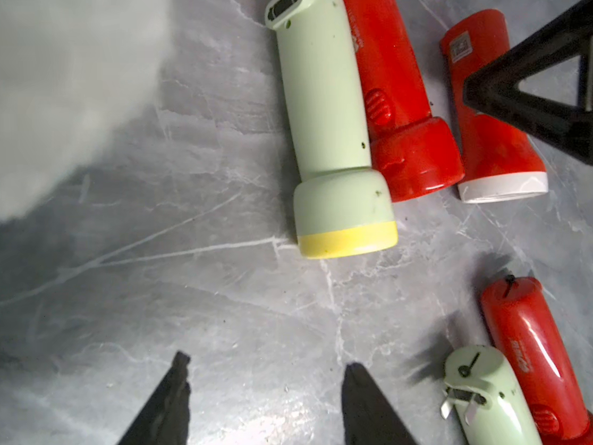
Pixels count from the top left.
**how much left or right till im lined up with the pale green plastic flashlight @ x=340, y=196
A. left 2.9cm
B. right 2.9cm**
B

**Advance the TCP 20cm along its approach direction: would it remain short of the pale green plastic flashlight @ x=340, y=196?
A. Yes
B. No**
B

